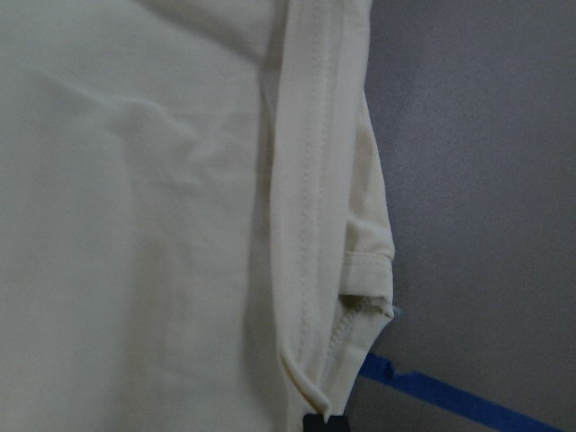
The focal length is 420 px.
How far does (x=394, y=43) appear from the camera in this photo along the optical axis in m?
0.216

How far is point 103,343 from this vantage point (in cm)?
15.3

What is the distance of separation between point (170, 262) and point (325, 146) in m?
0.079

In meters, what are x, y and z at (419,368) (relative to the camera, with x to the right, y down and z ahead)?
(0.055, 0.065, 0.176)

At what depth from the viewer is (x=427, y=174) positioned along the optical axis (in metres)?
0.200

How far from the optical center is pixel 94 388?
148mm

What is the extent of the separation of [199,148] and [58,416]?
0.365ft

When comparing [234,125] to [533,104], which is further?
[533,104]

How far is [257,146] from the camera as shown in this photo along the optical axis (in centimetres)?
18.1

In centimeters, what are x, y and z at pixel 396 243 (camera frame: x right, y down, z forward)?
(4.9, 1.3, 18.9)

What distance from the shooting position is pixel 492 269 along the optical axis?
0.631 feet

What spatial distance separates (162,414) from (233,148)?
107 millimetres

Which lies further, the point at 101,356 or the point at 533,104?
the point at 533,104

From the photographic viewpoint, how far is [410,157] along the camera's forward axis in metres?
0.201

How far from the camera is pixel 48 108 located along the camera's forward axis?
0.169m

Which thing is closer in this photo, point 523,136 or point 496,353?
point 496,353

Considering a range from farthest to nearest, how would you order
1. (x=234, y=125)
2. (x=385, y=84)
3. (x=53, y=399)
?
(x=385, y=84), (x=234, y=125), (x=53, y=399)

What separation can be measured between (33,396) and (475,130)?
0.221m

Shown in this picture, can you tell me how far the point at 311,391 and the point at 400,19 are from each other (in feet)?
0.621

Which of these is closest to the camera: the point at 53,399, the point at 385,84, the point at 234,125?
the point at 53,399

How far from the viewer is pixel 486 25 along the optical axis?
229 millimetres

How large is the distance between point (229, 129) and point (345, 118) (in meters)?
0.051

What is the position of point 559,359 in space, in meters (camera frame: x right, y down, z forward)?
(0.121, 0.065, 0.186)
